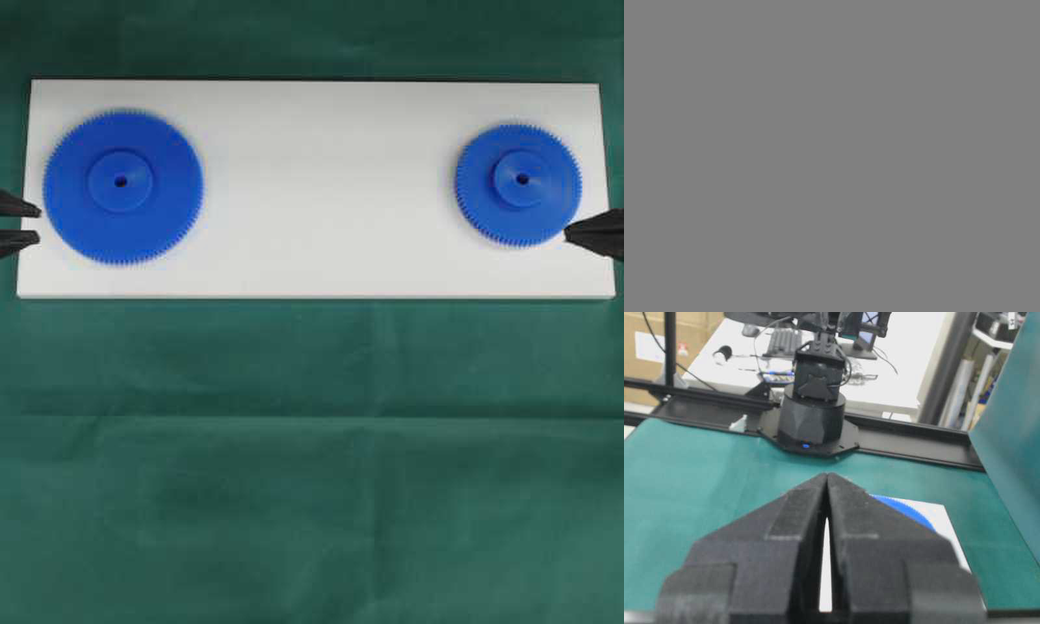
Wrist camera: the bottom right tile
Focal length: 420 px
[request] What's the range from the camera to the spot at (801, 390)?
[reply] 66.7cm
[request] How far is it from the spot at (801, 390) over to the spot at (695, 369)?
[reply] 56.8cm
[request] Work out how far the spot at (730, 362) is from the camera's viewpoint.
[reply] 117.9cm
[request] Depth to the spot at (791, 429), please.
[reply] 71.6cm
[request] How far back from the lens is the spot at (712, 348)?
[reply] 128.9cm
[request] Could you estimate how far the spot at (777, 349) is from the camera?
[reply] 124.7cm
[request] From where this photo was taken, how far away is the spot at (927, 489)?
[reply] 69.1cm
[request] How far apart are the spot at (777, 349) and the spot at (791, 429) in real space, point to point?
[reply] 61.2cm
